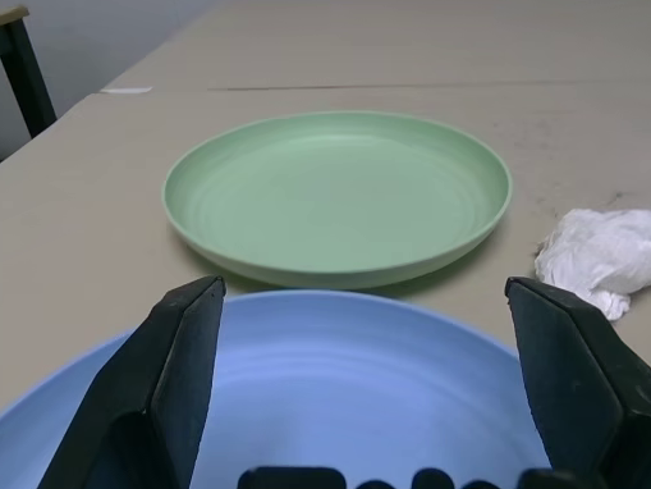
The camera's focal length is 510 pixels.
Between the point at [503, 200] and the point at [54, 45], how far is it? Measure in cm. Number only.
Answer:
163.2
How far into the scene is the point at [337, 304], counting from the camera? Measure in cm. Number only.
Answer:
19.5
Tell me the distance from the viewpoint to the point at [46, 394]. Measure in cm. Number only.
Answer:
16.8
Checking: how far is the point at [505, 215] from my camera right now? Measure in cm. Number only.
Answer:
28.8
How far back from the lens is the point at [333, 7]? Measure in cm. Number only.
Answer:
92.1
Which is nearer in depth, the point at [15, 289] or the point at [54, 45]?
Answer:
point at [15, 289]
